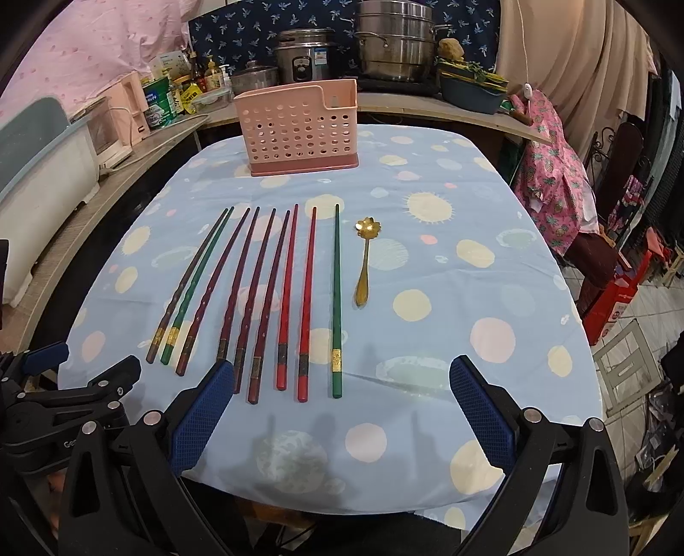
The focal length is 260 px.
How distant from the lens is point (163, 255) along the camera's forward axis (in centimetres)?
30.3

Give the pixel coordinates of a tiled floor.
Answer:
(619, 325)

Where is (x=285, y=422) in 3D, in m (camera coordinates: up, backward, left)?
(-0.102, -0.180, 0.044)

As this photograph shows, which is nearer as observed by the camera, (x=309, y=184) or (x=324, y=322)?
(x=324, y=322)

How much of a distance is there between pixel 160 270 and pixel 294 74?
2.854 feet

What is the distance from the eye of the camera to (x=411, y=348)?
21.3cm

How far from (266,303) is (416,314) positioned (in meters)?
0.14

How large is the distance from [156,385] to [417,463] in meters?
0.24

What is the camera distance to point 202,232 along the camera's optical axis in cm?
32.3

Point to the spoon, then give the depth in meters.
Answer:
(364, 261), 0.276 meters

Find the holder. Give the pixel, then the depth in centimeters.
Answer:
(299, 124), 34.0 centimeters

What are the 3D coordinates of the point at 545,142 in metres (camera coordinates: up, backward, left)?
(0.452, -0.549, -0.629)

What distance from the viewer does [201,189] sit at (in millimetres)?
403

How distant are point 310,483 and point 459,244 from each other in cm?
28.1

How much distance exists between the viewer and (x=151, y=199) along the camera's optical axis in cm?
57.1

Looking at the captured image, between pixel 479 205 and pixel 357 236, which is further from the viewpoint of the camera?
pixel 479 205

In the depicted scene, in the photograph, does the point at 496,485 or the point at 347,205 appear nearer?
the point at 496,485

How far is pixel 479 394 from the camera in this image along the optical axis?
8.1 cm

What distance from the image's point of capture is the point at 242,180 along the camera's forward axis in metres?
0.40

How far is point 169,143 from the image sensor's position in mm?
459
